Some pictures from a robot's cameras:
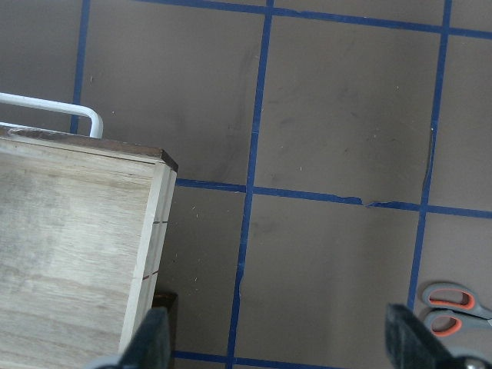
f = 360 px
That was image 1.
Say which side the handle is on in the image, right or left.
left
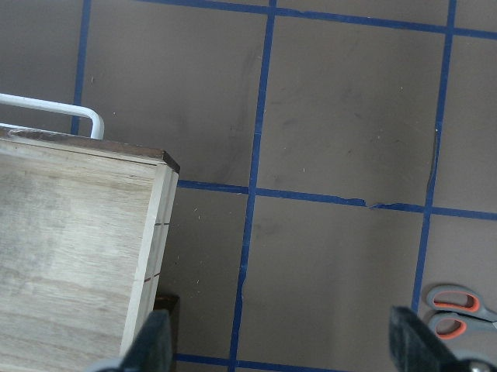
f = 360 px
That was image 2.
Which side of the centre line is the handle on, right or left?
left
